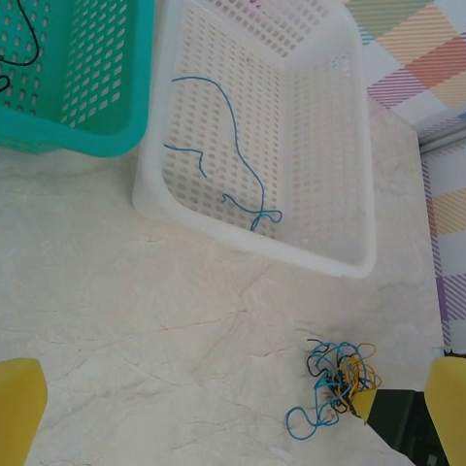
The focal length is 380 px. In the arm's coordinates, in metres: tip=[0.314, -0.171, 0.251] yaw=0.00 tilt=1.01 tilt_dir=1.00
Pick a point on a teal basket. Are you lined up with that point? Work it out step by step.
Teal basket: pixel (81, 99)
Going straight down, the gripper lands at: (10, 372)
Error right in the picture ≈ 0.004 m
Error up in the picture ≈ 0.195 m
Picture right, in the arm's axes = (cos(yaw), sin(yaw)) = (cos(0.00), sin(0.00)) = (1.000, 0.000)
Picture up, in the arm's axes = (-sin(yaw), cos(yaw)) = (0.000, 1.000)
Move = error right × picture right + error up × picture up = 0.004 × (1.000, 0.000) + 0.195 × (0.000, 1.000) = (0.004, 0.195) m
New position = tip + move = (0.314, -0.171) + (0.004, 0.195) = (0.318, 0.024) m
Distance to move = √(0.004² + 0.195²) = 0.195 m
Lined up (within 0.02 m)? 0.195 ≥ 0.02, so no
